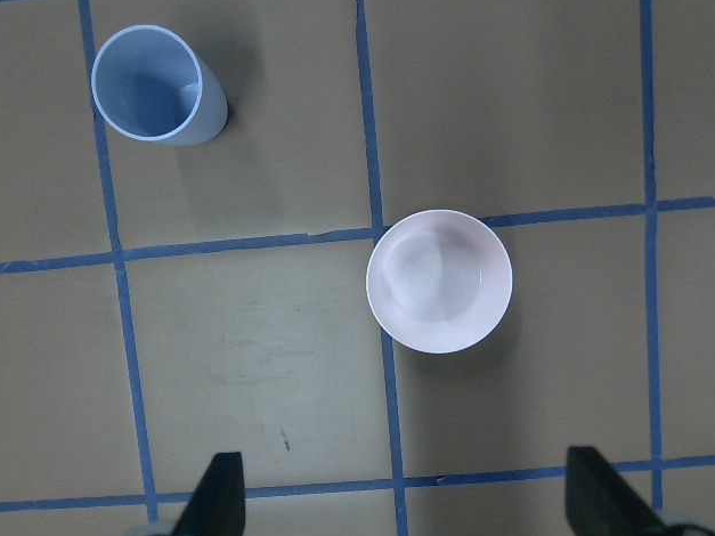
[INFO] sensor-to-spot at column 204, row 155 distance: 0.469 m.
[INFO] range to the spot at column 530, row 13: 0.434 m.
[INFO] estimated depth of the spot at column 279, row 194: 0.470 m.
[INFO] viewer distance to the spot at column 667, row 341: 0.472 m.
